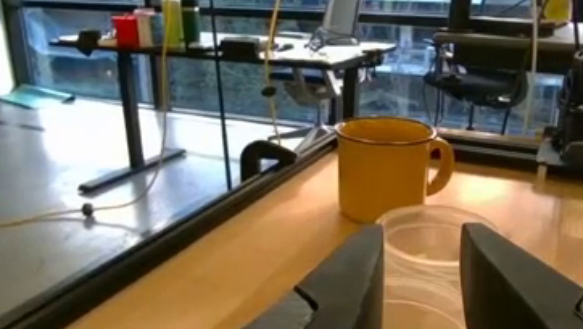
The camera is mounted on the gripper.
I wonder if point (84, 195) is further away from the camera than point (282, 262).
Yep
From point (124, 237), how far is point (84, 195) in centimetres? Number only.
53
What's the depth of point (142, 84) in this frame in centimetres? Number only.
374
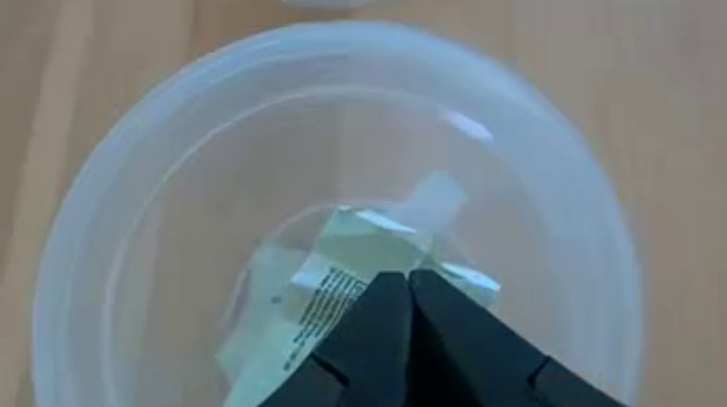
I wonder if point (639, 215) is further away from the camera than point (26, 11).
Nope
From point (1, 154), how far is point (26, 11) in centimetres? Number only.
5
What's the depth of point (24, 405) in this frame in centimetres? Number only.
17
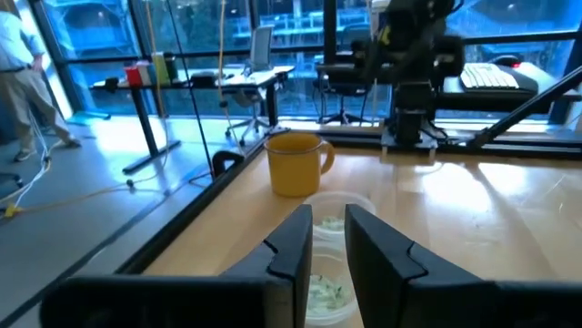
I wonder if point (275, 97) is further away from the camera than point (115, 38).
Nope
From point (78, 46), how far is point (115, 38) in centimetres? Number only.
54
What's the depth of point (78, 46) in this frame in centimetres? Number only.
358
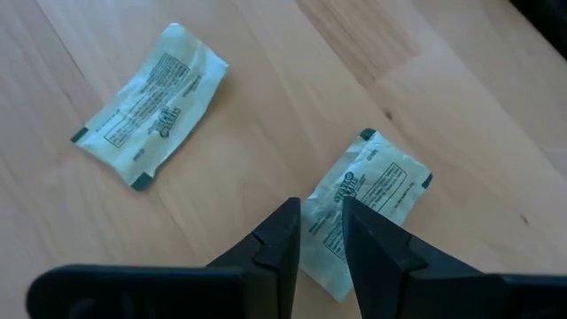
From point (148, 185), how far is point (543, 262) in centimetres? Number only.
16
What's the depth of point (148, 185) in this frame in centimetres? Number only.
11
